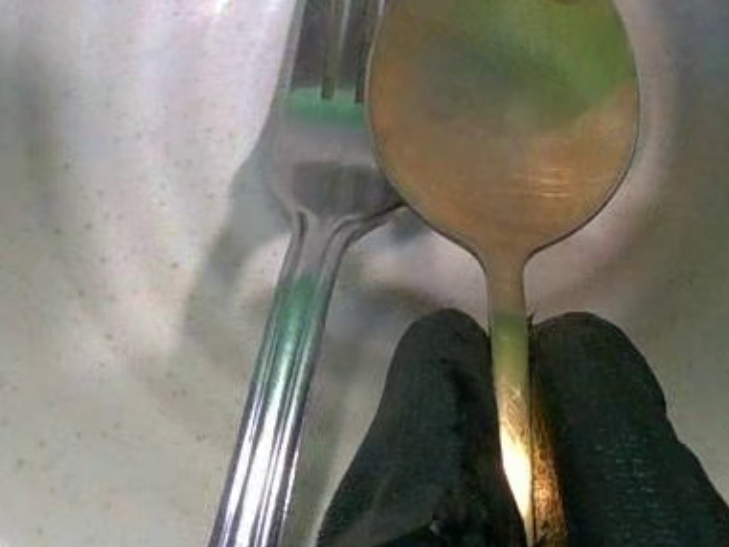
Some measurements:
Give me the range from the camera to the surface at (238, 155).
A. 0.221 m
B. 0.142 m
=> B.
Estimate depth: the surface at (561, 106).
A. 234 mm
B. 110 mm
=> B.
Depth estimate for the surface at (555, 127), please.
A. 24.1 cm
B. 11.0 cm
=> B.
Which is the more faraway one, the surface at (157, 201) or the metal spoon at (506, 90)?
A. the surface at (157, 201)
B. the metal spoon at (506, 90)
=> A.
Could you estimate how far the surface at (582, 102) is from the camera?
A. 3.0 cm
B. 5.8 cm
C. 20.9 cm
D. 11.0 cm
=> D.
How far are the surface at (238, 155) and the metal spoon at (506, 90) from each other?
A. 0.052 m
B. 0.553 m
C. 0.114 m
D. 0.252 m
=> A.
